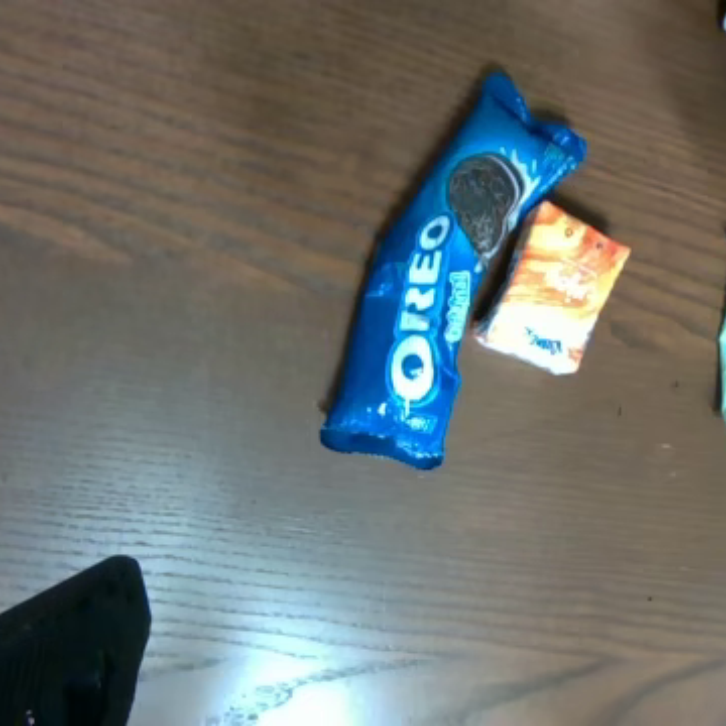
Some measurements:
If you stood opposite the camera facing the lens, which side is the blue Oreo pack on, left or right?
left
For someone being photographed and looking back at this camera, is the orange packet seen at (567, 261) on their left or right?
left
